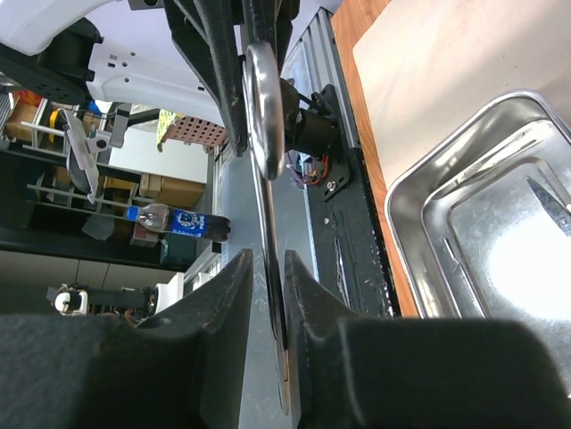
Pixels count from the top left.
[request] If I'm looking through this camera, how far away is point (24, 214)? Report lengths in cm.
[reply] 375.6 cm
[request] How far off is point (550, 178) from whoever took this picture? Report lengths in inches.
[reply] 10.4 in
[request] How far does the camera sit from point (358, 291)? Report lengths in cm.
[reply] 42.9 cm
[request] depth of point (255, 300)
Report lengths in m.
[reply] 0.663 m
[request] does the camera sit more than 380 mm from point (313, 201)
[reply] yes
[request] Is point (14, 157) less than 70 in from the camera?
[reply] no
